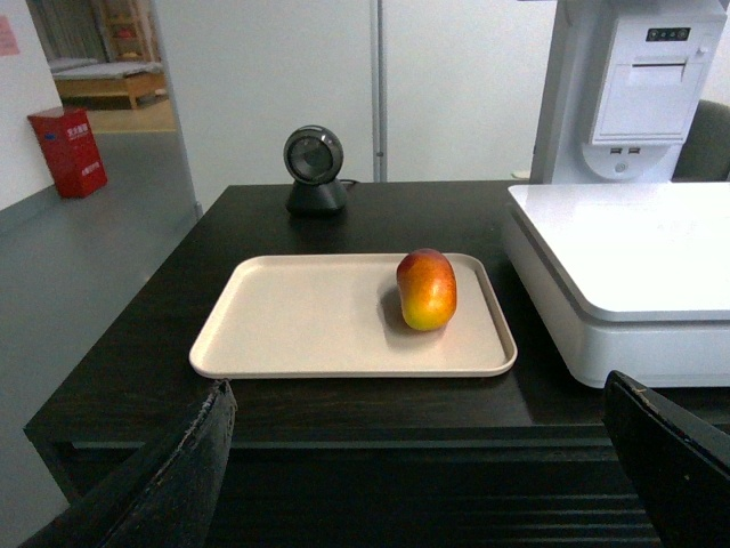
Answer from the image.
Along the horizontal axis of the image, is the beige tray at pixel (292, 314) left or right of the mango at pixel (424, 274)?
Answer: left
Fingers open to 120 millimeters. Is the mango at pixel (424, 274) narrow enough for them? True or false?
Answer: true
